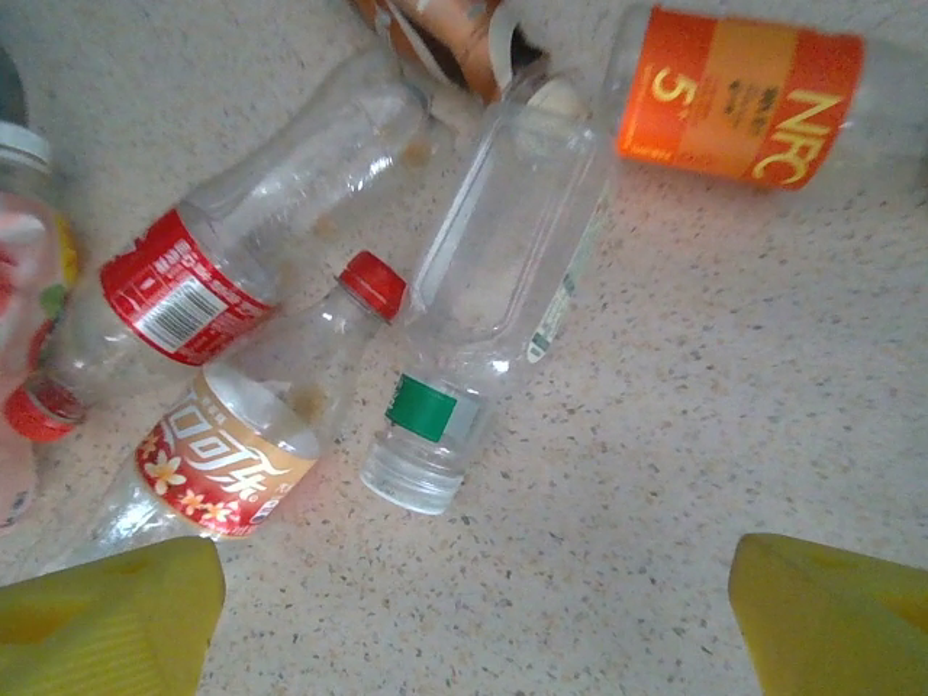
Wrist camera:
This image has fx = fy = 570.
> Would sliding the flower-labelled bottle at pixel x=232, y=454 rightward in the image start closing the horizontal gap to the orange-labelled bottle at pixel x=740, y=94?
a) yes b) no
a)
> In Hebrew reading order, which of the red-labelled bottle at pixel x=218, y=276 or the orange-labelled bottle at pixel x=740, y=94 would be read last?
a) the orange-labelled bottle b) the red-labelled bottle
b)
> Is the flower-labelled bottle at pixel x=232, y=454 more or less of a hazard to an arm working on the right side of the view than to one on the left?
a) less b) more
a)
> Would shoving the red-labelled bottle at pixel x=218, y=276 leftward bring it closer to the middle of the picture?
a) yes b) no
b)
